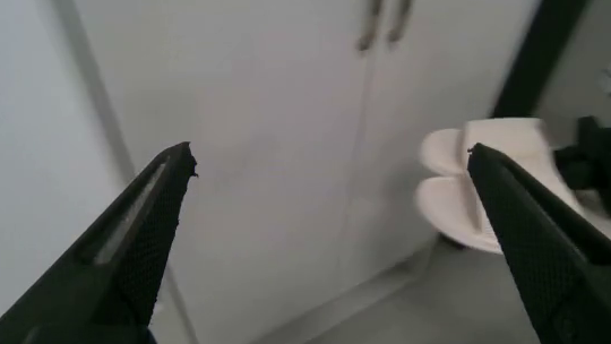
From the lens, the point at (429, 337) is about 0.604 m away.
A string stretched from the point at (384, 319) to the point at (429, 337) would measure 0.078 m.
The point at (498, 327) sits 0.628 m from the camera.
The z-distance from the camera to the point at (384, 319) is 0.614 m.
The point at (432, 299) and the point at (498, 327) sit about 0.116 m from each other.
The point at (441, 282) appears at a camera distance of 0.683 m.
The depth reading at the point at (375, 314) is 0.618 m.
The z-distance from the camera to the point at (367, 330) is 0.599 m.
